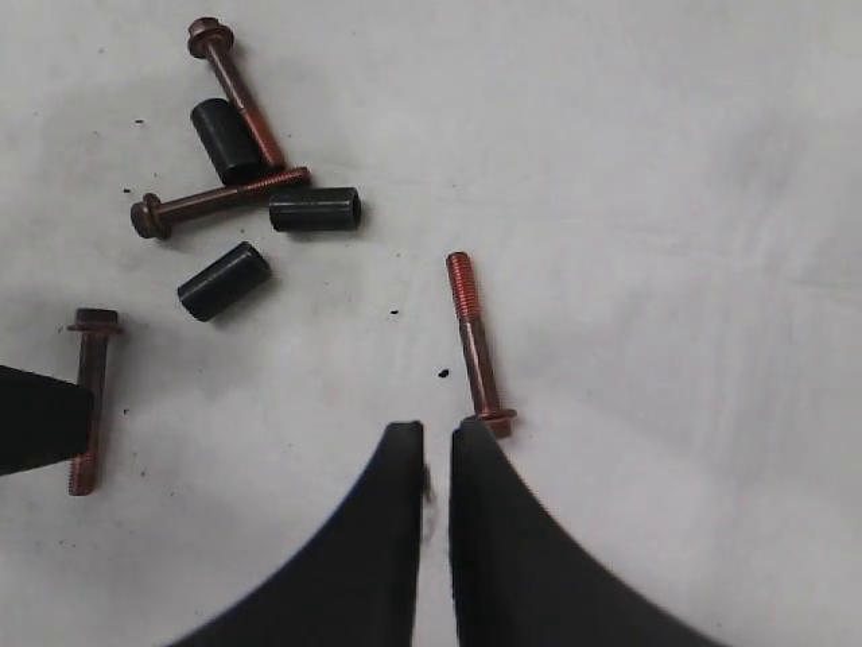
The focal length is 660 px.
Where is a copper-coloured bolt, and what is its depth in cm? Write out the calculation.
Location: (97, 324)
Endpoints: (95, 309), (95, 485)
Size in the image = 485 - 309 = 176 px
True size ≈ 7.3 cm
Distance = focal length * true size / size in the image = 660 * 7.3 / 176 = 27.4 cm
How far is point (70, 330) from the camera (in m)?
0.283
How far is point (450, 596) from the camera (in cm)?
25.0
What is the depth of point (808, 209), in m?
0.257
